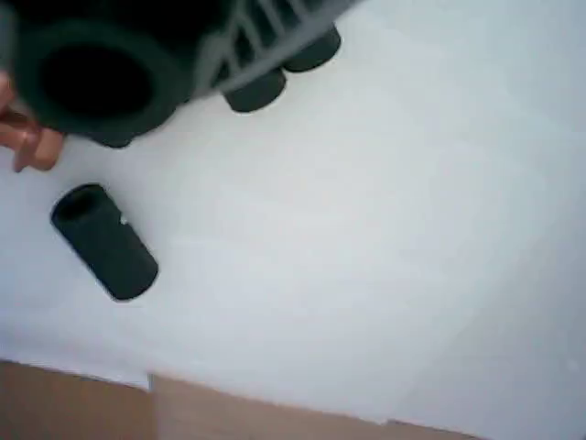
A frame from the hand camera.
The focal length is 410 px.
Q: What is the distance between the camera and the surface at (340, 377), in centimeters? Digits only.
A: 21.3
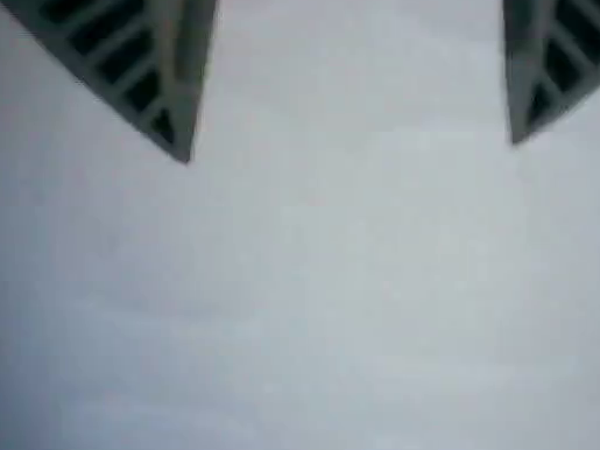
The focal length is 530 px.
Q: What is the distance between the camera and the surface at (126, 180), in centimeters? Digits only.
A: 23.3
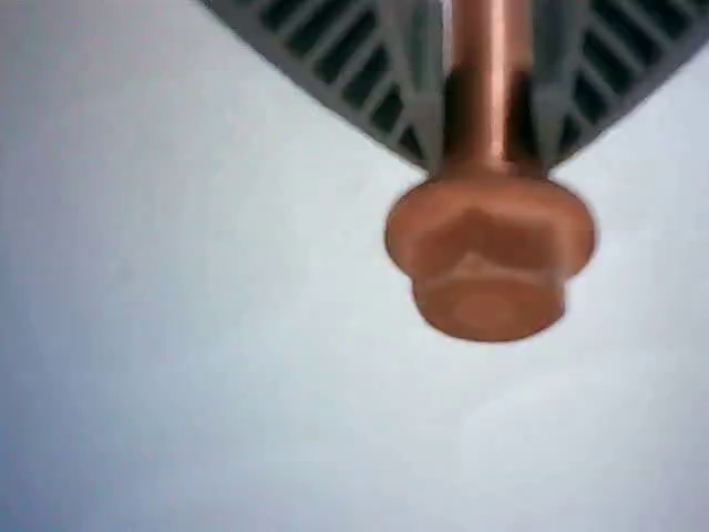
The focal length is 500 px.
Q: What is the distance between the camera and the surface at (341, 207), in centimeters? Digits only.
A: 18.3
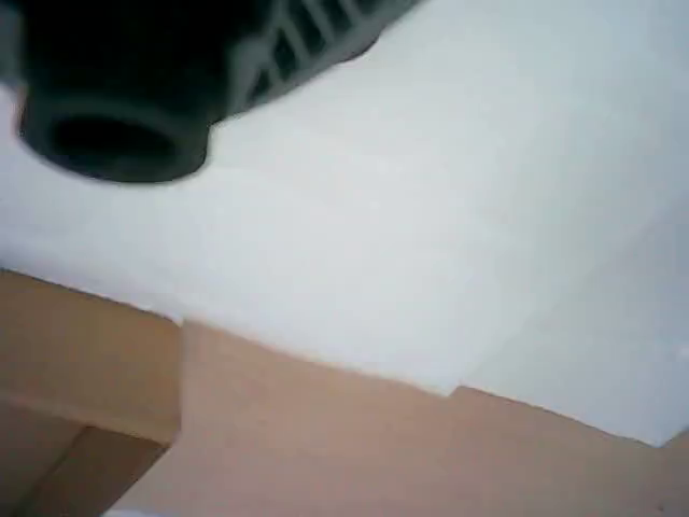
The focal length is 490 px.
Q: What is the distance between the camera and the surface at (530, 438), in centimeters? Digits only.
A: 20.0
